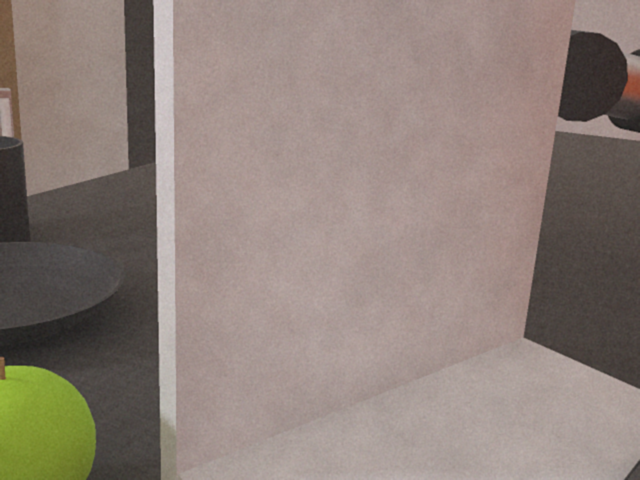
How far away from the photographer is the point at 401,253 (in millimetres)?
423

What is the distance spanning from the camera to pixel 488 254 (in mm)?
479

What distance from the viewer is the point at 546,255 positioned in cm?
77.3

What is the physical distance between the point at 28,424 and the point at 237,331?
0.336ft

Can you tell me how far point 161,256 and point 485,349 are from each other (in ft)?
0.868

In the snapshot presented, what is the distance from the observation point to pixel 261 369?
37.8 centimetres

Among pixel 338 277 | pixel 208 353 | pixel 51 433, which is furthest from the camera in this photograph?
pixel 338 277

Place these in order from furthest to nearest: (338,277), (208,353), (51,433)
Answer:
1. (338,277)
2. (208,353)
3. (51,433)

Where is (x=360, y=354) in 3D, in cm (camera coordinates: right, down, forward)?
(2.4, 6.7, 42.4)

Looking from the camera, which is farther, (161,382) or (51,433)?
(161,382)

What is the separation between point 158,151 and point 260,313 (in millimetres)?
98

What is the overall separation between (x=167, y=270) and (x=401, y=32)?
0.557ft

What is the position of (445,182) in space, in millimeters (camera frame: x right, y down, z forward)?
(74, -34, 430)

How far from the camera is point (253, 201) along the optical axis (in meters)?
0.344

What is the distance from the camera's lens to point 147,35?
289.4 cm

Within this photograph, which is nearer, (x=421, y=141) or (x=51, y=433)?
(x=51, y=433)

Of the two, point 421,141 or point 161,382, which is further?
point 421,141

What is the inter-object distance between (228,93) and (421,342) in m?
0.216

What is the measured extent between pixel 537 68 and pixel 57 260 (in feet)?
1.356

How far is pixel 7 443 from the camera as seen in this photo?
0.308 m

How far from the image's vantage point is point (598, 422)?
429 millimetres

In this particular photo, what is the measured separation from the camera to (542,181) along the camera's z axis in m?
0.495

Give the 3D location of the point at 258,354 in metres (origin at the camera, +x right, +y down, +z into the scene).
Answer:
(-0.032, 0.059, 0.373)
